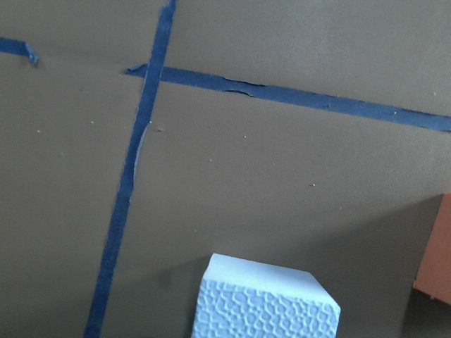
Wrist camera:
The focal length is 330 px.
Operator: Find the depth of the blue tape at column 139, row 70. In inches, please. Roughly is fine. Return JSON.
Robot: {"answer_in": 8}
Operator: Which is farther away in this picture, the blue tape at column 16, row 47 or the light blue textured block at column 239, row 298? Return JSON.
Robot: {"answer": "blue tape"}
